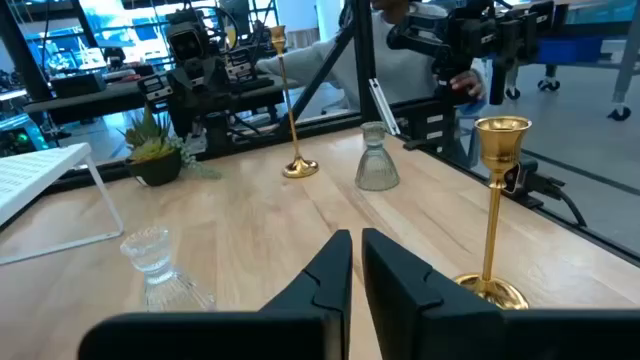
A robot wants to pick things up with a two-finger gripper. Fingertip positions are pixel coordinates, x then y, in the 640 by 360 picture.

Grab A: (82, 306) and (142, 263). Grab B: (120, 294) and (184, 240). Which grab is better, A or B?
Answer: B

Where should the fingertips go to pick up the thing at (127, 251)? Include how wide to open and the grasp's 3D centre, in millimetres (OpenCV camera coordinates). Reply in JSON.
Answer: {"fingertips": [[118, 281], [191, 248]], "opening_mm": 62, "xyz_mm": [-148, 72, 286]}

